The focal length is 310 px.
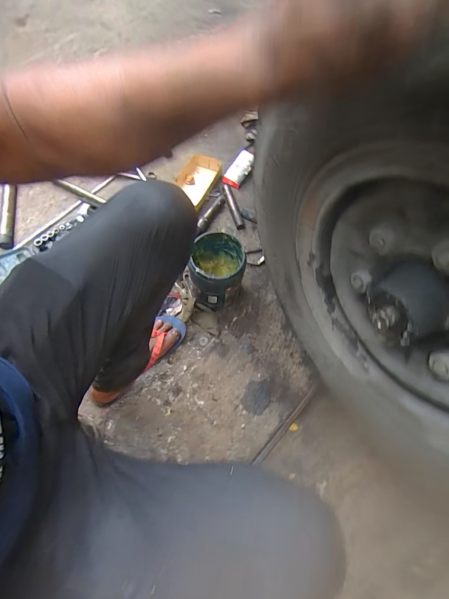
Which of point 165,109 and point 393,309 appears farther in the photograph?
point 393,309

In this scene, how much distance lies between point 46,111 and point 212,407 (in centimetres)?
64.5

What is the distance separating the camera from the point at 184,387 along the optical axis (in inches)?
29.41

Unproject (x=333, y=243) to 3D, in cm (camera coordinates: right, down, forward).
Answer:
(17.4, -8.9, 49.5)

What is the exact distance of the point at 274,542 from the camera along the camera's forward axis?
297 millimetres

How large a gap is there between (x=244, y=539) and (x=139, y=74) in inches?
15.62

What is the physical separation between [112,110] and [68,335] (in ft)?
0.935

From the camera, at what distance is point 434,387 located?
0.443 metres

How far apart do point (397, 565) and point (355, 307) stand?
559mm

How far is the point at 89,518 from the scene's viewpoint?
321 millimetres

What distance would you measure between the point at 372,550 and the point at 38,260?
82.0cm

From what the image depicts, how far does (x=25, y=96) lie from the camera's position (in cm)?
23.5

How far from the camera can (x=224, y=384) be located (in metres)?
0.754

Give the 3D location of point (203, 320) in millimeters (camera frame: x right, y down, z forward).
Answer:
(-55, 53, 801)

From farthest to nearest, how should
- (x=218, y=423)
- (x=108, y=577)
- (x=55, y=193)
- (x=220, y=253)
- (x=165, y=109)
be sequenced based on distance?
1. (x=55, y=193)
2. (x=220, y=253)
3. (x=218, y=423)
4. (x=108, y=577)
5. (x=165, y=109)

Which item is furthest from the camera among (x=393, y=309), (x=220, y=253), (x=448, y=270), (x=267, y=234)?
(x=220, y=253)

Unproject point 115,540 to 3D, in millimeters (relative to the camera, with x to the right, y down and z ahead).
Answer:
(-108, 238, 307)

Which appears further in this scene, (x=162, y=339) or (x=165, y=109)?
(x=162, y=339)

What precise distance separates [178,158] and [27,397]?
827 millimetres

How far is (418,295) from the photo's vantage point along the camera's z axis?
0.400m

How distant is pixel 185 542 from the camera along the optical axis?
303mm

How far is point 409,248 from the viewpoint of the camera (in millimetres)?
395

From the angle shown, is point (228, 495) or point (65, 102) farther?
point (228, 495)
